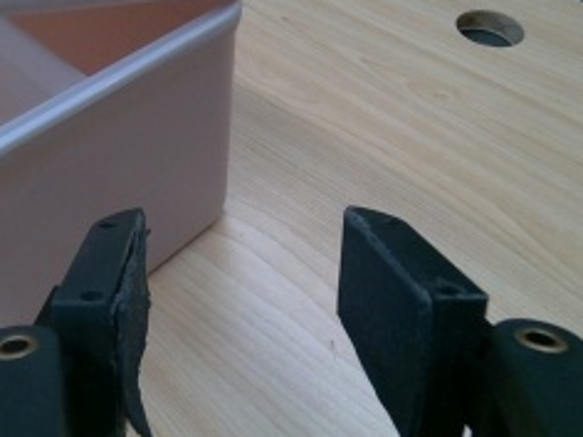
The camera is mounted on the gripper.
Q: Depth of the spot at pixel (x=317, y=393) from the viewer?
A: 24.8 cm
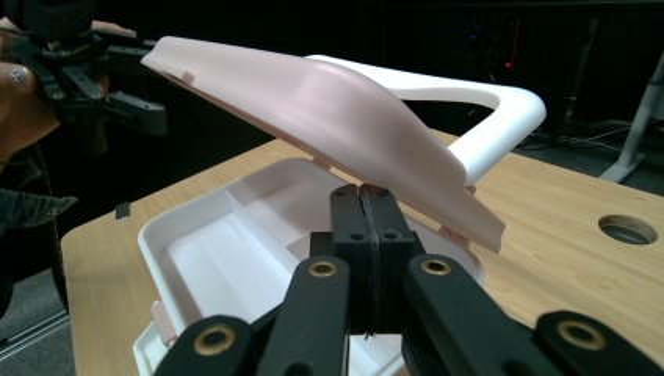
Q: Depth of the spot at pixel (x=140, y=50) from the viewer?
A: 30.4 cm
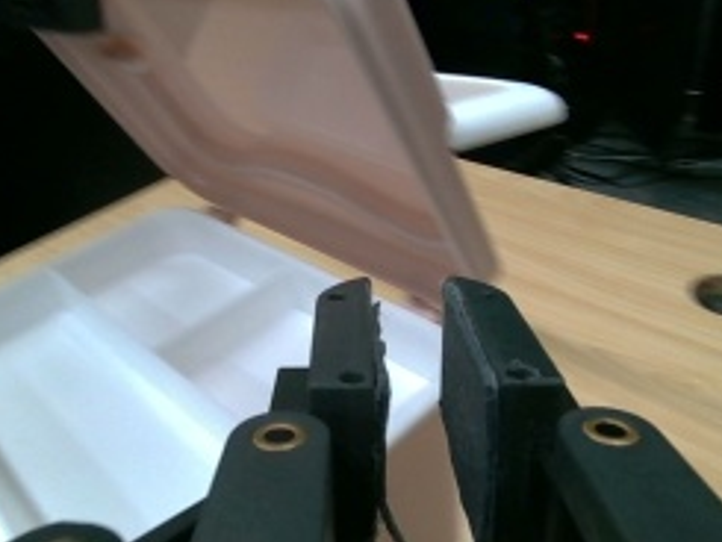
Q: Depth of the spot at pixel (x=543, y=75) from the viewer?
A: 198.3 cm
